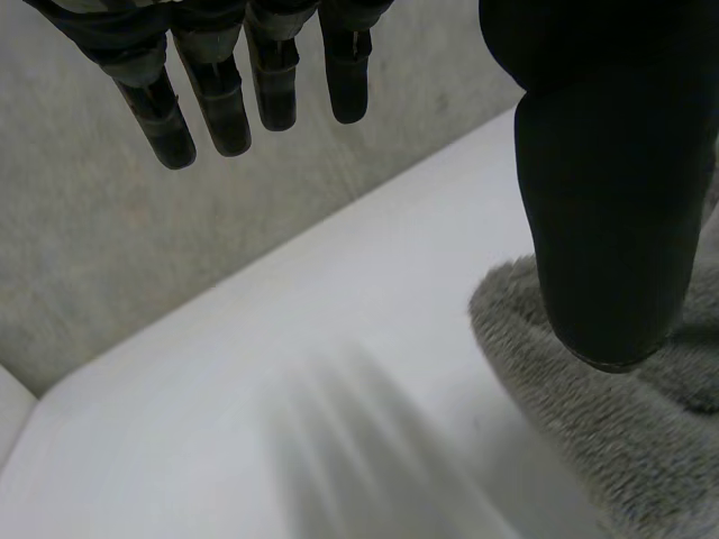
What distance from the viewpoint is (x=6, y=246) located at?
57.8 cm

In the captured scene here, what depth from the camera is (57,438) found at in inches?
19.11

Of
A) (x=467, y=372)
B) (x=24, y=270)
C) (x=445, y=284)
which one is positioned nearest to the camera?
(x=467, y=372)

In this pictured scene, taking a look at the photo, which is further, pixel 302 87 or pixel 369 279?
pixel 302 87

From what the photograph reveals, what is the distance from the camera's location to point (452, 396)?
28.2 centimetres

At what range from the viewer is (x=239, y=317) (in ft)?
1.783

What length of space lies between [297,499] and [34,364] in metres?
0.563

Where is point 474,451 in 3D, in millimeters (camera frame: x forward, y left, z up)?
(241, -63, -98)

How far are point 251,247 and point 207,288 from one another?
0.093 metres

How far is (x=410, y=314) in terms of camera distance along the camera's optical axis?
0.381 meters

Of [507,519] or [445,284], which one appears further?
[445,284]

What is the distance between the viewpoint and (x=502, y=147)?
2.133 feet

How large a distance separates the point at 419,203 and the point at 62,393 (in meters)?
0.552

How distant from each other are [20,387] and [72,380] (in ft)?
0.202

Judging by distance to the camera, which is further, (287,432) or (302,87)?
(302,87)

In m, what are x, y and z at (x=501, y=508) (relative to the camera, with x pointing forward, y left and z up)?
(0.209, -0.067, -0.112)

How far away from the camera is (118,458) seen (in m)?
0.392

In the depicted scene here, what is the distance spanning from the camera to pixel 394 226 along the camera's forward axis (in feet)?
1.876

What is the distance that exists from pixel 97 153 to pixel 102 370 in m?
0.295

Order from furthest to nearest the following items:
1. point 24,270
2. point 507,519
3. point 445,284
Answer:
1. point 24,270
2. point 445,284
3. point 507,519

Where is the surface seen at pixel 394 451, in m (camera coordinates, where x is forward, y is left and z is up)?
(0.264, -0.021, -0.107)

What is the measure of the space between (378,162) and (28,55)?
489 mm

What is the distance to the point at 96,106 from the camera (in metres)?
0.573
